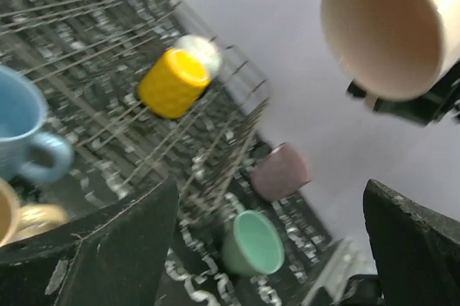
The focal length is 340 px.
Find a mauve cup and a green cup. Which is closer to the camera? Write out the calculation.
Mauve cup: pixel (282, 173), depth ≈ 62.0 cm
Green cup: pixel (250, 241), depth ≈ 52.6 cm
Comparison: 52.6 < 62.0
Answer: green cup
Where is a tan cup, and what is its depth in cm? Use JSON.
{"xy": [24, 222], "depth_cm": 27.5}
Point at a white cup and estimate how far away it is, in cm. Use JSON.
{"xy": [437, 10], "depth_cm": 16.1}
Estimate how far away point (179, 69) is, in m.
0.53
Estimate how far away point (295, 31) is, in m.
0.76
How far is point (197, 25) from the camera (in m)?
0.88
